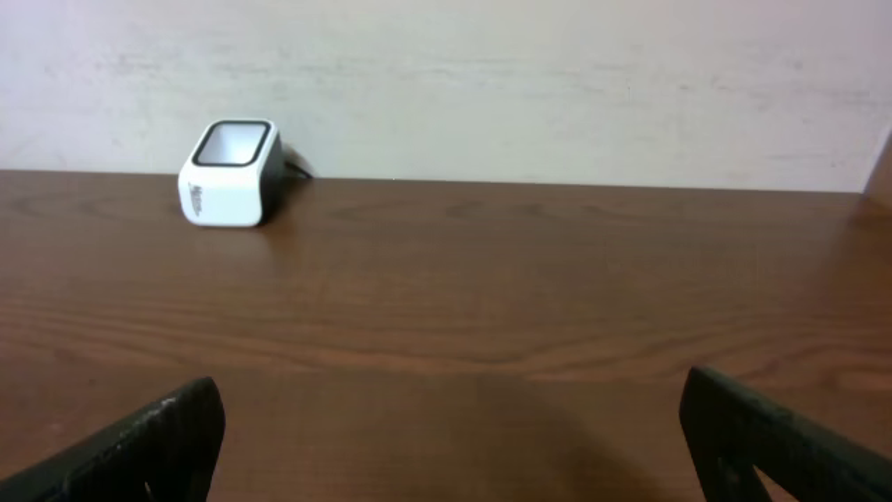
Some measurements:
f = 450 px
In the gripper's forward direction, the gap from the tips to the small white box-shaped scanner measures 382 millimetres.
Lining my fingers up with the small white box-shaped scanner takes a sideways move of 221 millimetres left.
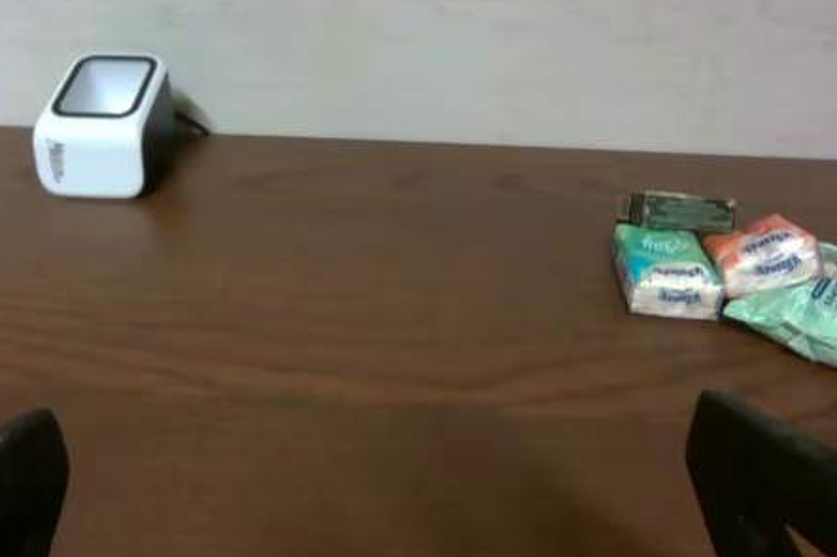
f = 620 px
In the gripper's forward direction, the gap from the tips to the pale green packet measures 225 millimetres.
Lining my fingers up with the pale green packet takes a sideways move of 259 millimetres right.
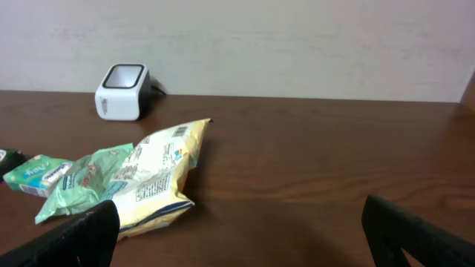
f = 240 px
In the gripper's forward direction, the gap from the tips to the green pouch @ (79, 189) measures 151 millimetres.
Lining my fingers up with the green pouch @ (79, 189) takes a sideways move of 181 millimetres left.
